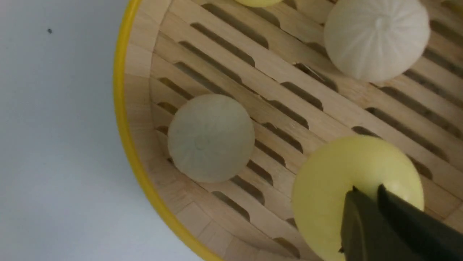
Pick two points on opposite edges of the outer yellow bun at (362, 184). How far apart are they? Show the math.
Real size ≈ 4.7 cm
Edges: (297, 226), (406, 156)
Size in pixels = √((406 - 297)² + (226 - 156)²) = 130 px
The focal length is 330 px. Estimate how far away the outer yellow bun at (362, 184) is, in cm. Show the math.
Distance from the camera = focal length × real size / size in pixels = 330 × 4.7 / 130 = 11.9 cm
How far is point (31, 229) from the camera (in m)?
0.308
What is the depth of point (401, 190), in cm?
11.2
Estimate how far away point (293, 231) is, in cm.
20.7
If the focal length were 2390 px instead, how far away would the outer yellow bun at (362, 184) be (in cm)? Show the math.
Distance from the camera = focal length × real size / size in pixels = 2390 × 4.7 / 130 = 86.4 cm
